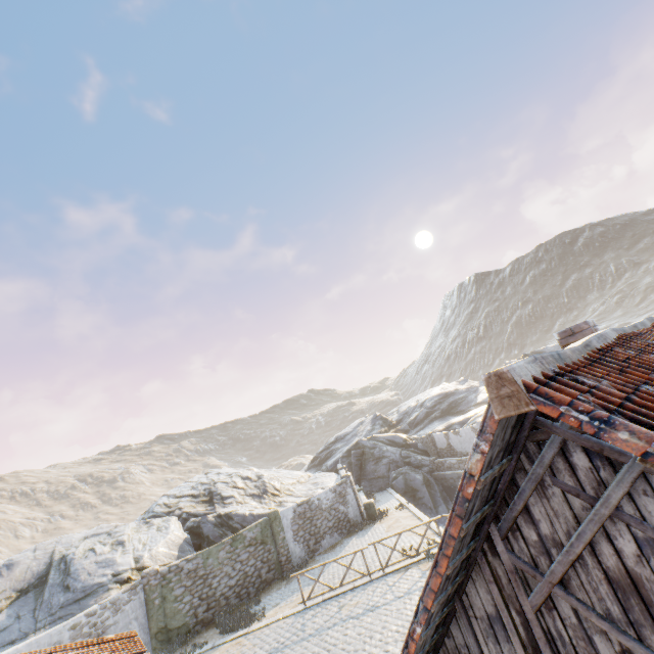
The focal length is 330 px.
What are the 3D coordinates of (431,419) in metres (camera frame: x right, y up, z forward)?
(12.47, -11.01, 38.94)

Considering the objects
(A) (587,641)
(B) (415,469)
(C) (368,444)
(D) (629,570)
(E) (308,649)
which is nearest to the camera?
(D) (629,570)

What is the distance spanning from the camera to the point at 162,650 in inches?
544

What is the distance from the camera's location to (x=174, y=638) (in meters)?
14.3

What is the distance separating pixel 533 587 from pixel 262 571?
18.6 metres

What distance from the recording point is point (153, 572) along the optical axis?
1483 cm

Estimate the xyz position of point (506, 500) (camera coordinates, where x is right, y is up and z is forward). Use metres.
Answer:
(1.66, -1.61, 3.04)

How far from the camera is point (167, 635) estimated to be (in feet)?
46.5

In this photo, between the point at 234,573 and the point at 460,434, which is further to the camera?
the point at 460,434

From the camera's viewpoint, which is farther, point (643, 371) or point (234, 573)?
point (234, 573)

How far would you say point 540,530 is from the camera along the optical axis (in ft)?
9.29

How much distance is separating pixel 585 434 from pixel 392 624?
38.2 ft

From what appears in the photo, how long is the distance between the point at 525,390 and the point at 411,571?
48.2 ft

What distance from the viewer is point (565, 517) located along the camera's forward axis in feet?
8.79

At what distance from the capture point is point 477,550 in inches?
128

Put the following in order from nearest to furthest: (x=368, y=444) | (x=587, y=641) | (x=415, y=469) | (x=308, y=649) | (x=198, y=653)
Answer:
(x=587, y=641) < (x=308, y=649) < (x=198, y=653) < (x=415, y=469) < (x=368, y=444)

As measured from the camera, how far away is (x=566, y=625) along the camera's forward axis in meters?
2.73

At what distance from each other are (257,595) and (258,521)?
3.21m

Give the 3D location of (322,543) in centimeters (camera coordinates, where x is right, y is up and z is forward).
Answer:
(-28, -1295, 1959)

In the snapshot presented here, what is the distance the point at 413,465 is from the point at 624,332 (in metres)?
28.3

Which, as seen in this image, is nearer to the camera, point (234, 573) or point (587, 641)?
point (587, 641)

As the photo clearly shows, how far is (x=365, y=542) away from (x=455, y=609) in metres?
17.4

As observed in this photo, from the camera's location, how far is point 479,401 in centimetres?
3828
